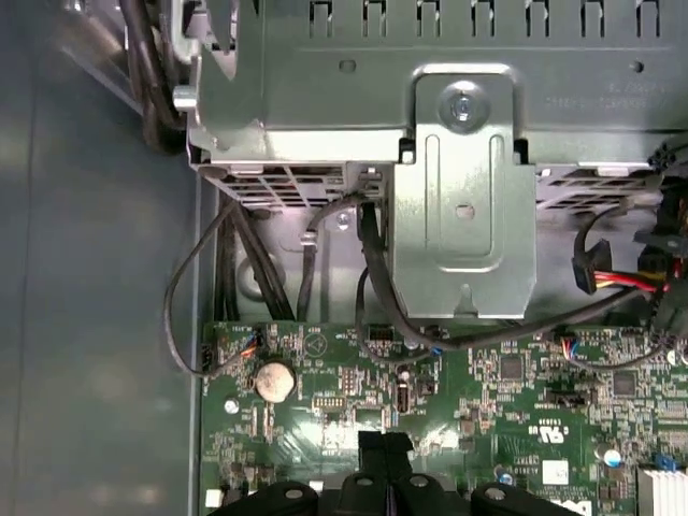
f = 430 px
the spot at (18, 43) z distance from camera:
106 mm
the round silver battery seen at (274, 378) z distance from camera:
218 mm
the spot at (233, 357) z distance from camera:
208 mm
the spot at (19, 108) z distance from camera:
106 mm
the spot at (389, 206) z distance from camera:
154 mm
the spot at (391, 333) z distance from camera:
220 mm
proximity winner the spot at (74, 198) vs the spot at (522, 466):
the spot at (74, 198)
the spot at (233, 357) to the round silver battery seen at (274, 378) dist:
25 mm
